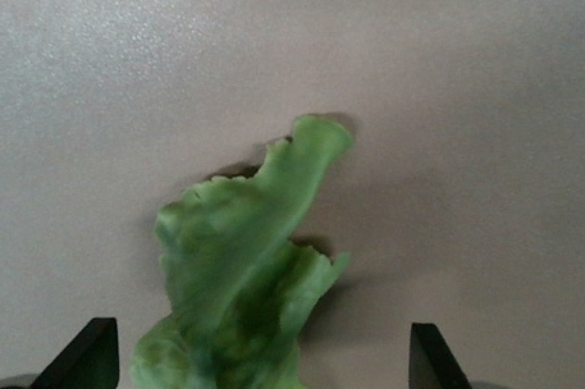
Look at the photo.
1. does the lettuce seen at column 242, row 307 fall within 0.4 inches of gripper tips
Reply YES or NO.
NO
